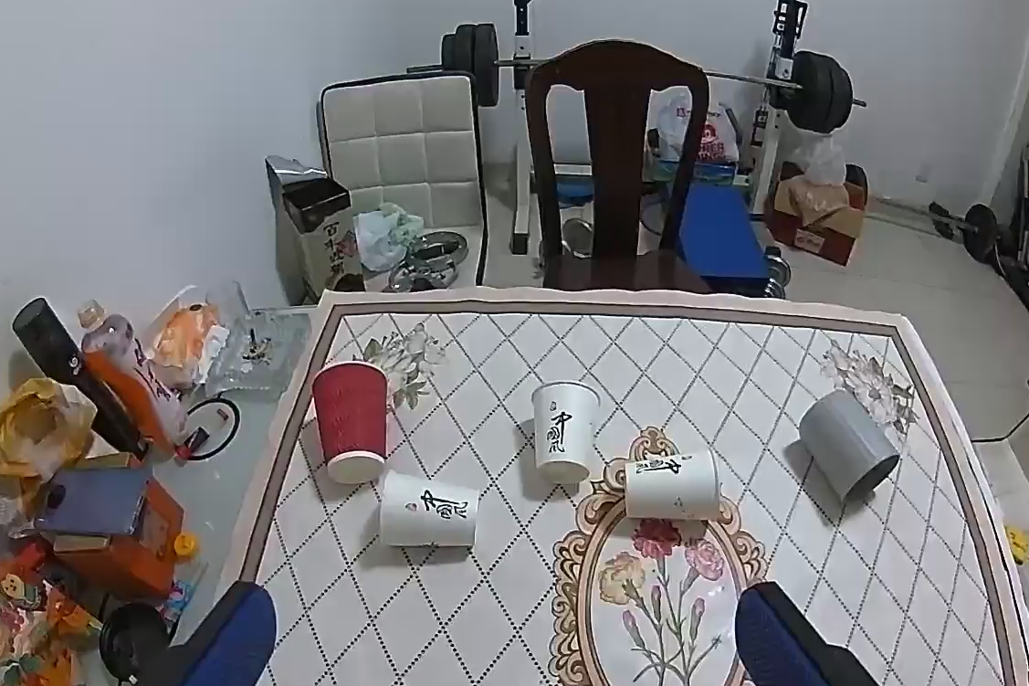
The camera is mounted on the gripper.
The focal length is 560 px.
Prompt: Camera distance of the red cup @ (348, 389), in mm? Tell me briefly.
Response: Along the camera's viewing axis, the red cup @ (348, 389) is 559 millimetres out.

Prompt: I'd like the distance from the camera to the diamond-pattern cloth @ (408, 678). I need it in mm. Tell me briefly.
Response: In this image, the depth of the diamond-pattern cloth @ (408, 678) is roughly 445 millimetres.

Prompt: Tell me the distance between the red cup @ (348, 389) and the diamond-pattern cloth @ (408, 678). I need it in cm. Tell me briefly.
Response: The diamond-pattern cloth @ (408, 678) lies at a distance from the red cup @ (348, 389) of about 28.9 centimetres.

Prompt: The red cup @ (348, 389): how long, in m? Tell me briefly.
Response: The estimated length of the red cup @ (348, 389) is 0.128 metres.

